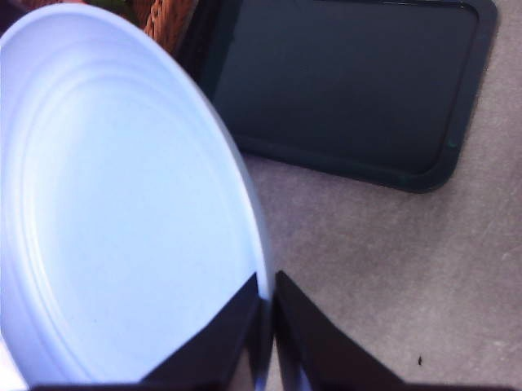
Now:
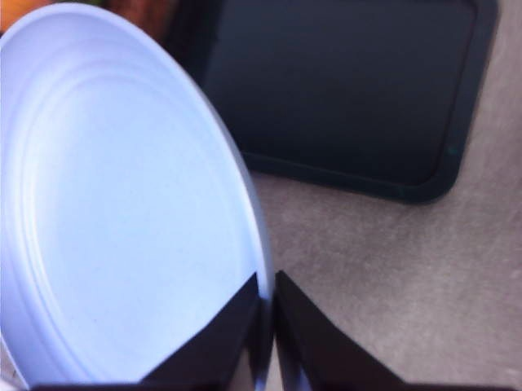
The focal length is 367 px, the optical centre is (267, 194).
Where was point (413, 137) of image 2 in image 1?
[416, 131]
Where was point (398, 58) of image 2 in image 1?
[405, 59]
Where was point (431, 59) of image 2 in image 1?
[436, 61]
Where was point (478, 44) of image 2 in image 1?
[478, 49]
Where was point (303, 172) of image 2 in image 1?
[314, 160]
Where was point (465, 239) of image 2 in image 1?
[460, 224]
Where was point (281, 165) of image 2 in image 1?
[293, 153]
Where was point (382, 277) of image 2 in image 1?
[383, 257]
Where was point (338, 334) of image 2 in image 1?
on the gripper
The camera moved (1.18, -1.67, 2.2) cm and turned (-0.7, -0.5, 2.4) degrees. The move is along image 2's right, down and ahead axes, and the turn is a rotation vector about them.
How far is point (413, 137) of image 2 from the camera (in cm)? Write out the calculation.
Same point in image 1: (416, 131)
Lens distortion: small
Corrected for the turn = (416, 131) rotated by (0.7, 0.5, -2.4) degrees = (417, 120)
Shift in y = 120 - 137 = -17 px
Pixels from centre = 120 - 194 = -74 px
Depth = (focal length · move down - pixels from centre · move ahead) / shift = (367 · (-1.67) - (-74) · 2.2) / (-17) = (-612.89 - (-162.8)) / (-17) = -450.09 / (-17) = 26.5 cm
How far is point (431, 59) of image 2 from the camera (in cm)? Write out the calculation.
Same point in image 1: (436, 61)
Lens distortion: small
Corrected for the turn = (436, 61) rotated by (0.7, 0.5, -2.4) degrees = (435, 48)
Shift in y = 48 - 59 = -11 px
Pixels from centre = 48 - 194 = -146 px
Depth = (focal length · move down - pixels from centre · move ahead) / shift = (367 · (-1.67) - (-146) · 2.2) / (-11) = (-612.89 - (-321.2)) / (-11) = -291.69 / (-11) = 26.5 cm
